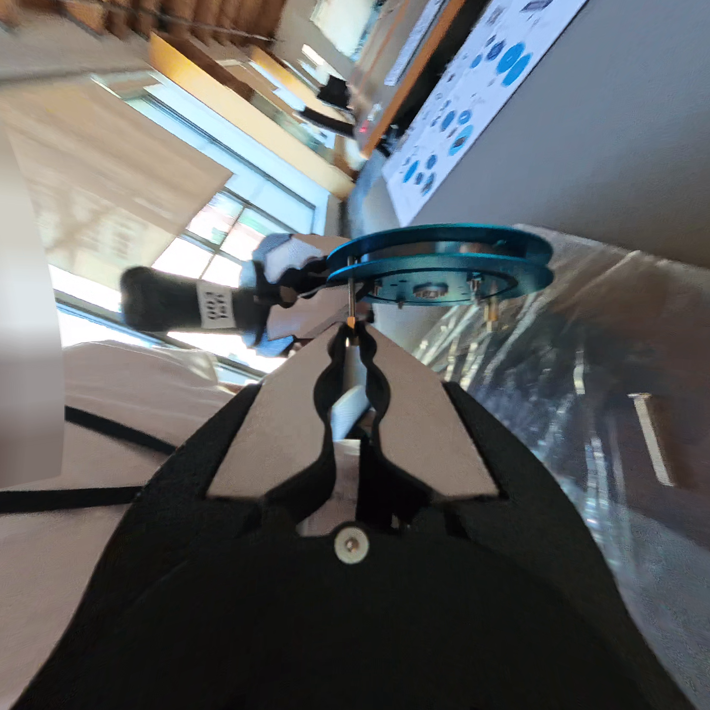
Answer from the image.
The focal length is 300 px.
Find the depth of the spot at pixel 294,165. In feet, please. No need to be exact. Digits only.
14
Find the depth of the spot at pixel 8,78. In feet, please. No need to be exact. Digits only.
7
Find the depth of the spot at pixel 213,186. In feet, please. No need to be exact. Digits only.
10
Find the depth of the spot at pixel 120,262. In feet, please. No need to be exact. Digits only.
7
